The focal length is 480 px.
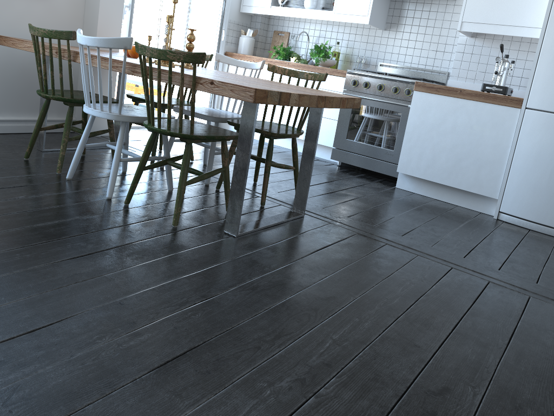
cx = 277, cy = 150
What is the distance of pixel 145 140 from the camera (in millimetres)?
4164

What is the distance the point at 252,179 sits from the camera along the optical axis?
11.2 feet

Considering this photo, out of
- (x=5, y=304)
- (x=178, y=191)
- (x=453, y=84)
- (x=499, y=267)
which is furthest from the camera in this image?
(x=453, y=84)

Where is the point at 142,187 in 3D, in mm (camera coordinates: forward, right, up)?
(2798, -793, -211)

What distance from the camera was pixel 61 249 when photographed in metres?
1.84

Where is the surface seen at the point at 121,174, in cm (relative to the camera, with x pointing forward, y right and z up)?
(300, -97, -14)

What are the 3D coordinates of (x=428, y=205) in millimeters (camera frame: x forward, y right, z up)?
(3499, 1111, -399)

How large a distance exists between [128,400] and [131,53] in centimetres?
256

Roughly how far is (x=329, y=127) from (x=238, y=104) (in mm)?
1152

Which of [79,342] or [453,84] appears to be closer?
[79,342]

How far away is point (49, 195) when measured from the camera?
2.40 metres

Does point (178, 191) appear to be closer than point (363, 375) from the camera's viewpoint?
No

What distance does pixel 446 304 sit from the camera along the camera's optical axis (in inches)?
75.5

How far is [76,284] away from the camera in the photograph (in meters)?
1.60

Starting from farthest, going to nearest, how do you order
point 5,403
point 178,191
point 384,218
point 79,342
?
point 384,218 → point 178,191 → point 79,342 → point 5,403

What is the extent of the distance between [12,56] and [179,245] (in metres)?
2.35

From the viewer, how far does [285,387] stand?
126 centimetres

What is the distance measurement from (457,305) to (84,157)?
249 centimetres

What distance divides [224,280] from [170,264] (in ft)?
0.77

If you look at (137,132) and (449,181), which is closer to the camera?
(449,181)

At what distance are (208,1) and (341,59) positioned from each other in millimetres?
11675

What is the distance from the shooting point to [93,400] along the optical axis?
110 centimetres

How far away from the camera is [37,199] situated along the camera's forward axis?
2321 mm
